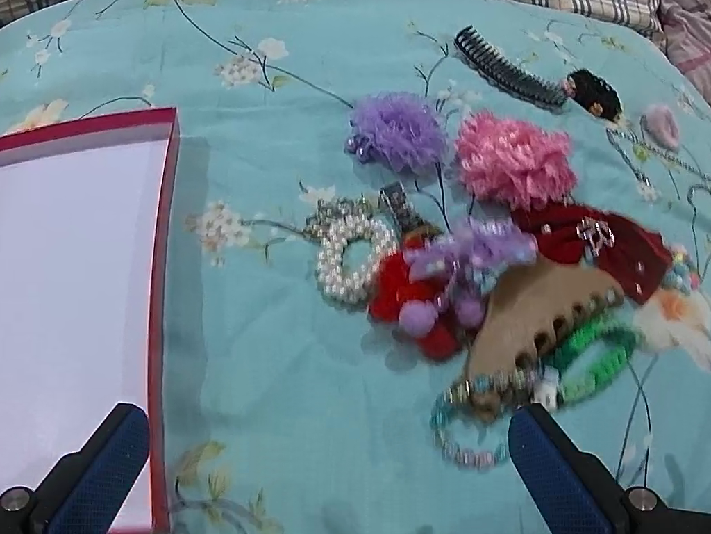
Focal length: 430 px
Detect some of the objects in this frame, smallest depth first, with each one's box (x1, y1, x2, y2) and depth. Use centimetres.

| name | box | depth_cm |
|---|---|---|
| brown hair claw clip | [465, 258, 624, 420] | 20.3 |
| green hair tie | [544, 316, 640, 405] | 20.7 |
| red pompom hair tie | [369, 236, 462, 361] | 22.4 |
| red pompom hair tie | [512, 204, 673, 305] | 23.8 |
| pink flower scrunchie | [455, 111, 577, 209] | 24.9 |
| pearl bracelet | [315, 213, 398, 307] | 25.4 |
| purple flower scrunchie | [344, 92, 446, 172] | 29.1 |

